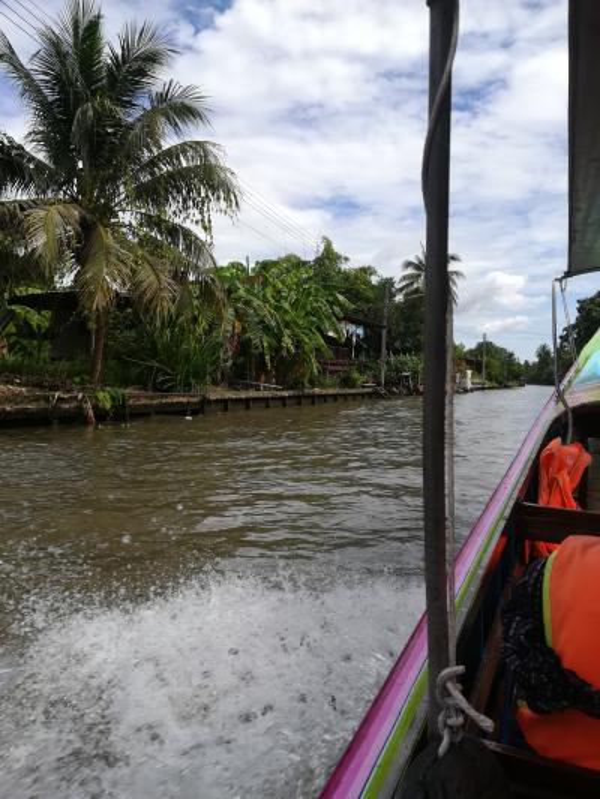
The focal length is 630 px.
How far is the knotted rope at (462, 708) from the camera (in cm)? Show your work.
Edges: (445, 668), (445, 754)
Physical size: about 15.1 cm
Size in pixels = 754 - 668 = 86 px
Depth = focal length * physical size / size in pixels = 630 * 15.1 / 86 = 110.6 cm
